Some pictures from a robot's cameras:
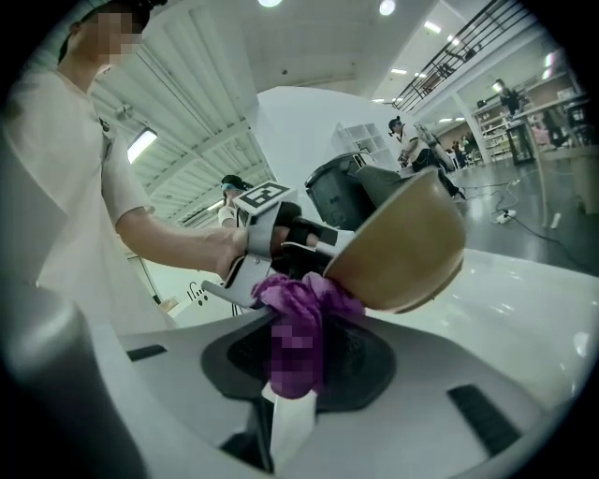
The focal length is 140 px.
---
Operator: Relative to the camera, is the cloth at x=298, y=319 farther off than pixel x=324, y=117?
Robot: no
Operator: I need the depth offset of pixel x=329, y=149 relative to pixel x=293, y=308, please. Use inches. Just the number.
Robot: 74.8
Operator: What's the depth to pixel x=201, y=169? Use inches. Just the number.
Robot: 93.7
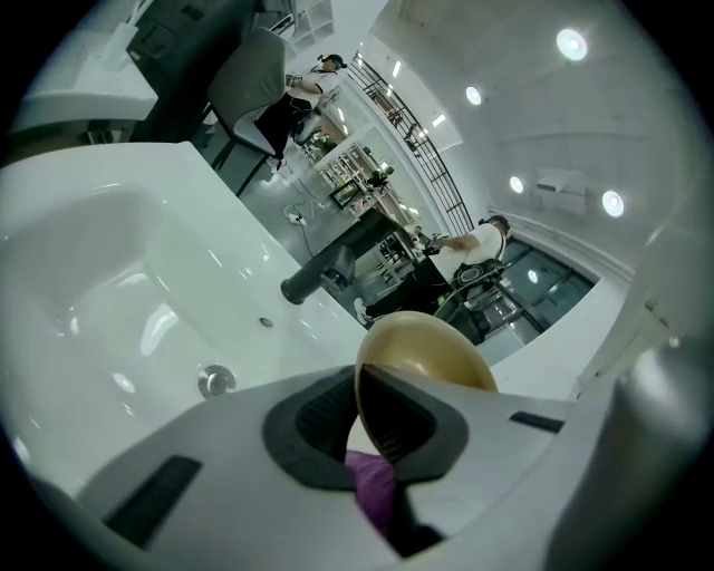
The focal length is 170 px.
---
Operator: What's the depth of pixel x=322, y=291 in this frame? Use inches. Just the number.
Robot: 11.6
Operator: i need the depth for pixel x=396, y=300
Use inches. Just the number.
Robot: 54.7
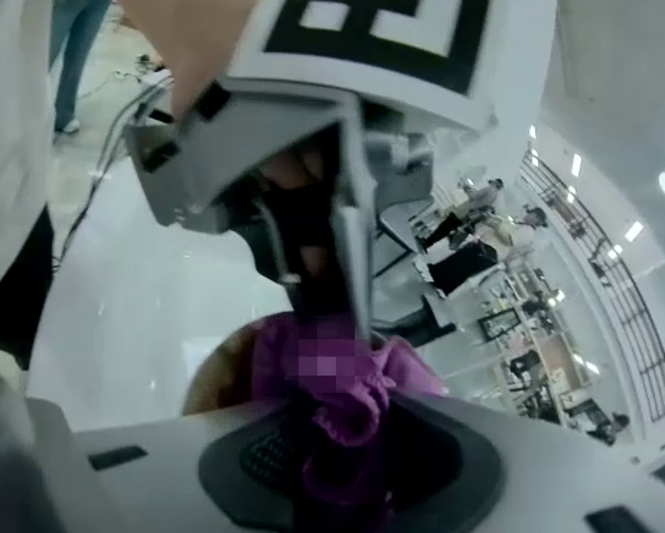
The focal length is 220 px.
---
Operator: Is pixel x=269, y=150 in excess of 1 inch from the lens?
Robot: yes
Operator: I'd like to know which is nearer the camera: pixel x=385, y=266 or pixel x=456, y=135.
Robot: pixel x=385, y=266
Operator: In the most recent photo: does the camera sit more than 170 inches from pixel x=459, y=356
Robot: no
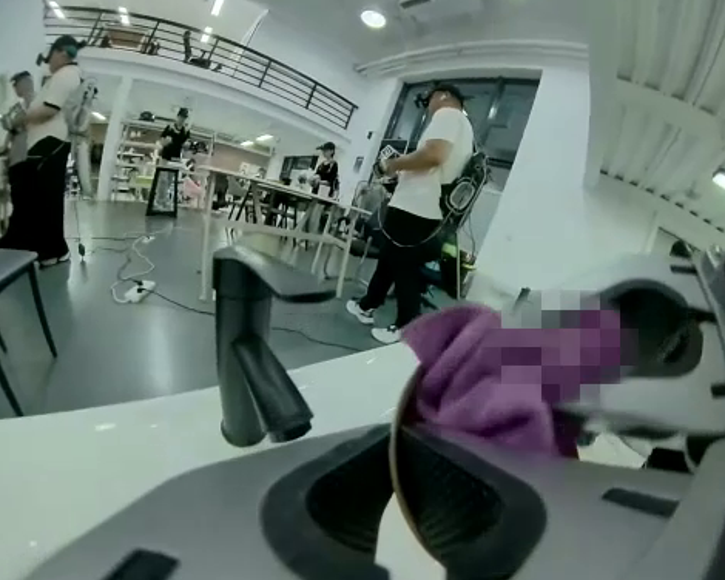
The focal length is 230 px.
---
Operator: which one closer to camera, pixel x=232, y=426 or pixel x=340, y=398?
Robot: pixel x=232, y=426
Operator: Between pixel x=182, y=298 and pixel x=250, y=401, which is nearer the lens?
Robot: pixel x=250, y=401
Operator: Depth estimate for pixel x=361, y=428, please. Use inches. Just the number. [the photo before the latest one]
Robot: 2.5
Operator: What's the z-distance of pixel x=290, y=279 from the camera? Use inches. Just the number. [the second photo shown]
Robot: 9.2
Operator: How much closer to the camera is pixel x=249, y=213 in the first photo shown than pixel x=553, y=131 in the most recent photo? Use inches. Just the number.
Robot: 86.0
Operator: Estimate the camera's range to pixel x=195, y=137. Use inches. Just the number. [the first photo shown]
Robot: 64.5
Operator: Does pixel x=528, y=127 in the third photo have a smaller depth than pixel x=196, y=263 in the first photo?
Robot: no
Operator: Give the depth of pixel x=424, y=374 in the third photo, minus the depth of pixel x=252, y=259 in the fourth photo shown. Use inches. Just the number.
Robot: -1.7
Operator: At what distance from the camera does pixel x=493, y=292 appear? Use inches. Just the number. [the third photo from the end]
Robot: 143.7
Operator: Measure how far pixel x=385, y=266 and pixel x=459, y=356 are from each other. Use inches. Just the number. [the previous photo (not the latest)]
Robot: 52.7
